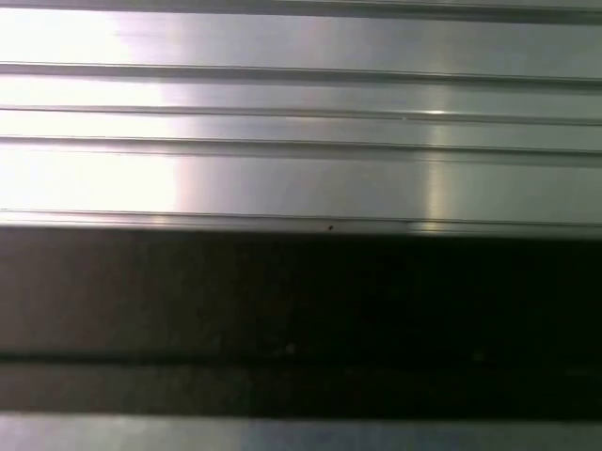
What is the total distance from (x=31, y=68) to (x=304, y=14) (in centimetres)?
14.4

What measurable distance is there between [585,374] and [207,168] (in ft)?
0.742

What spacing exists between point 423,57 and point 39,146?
0.209 m

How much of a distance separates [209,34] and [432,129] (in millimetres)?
127

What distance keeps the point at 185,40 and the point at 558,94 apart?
0.640 ft

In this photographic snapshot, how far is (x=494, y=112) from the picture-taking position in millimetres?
193

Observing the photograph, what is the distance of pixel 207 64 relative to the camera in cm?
19.0

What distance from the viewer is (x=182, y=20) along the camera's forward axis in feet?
0.628

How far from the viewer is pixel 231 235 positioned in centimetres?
20.7

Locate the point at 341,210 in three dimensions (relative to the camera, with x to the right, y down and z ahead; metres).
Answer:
(0.023, -0.011, 0.206)

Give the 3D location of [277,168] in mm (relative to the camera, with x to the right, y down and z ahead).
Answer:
(-12, -34, 203)

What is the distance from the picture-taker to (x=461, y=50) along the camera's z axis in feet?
0.627

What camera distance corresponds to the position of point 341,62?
191 mm

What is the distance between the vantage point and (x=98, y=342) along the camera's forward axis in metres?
0.199

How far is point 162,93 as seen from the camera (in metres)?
0.193

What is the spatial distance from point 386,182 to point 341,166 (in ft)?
0.085

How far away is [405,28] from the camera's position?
0.192 m

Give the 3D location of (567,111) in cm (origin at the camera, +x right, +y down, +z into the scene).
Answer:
(14.0, -6.2, 19.3)
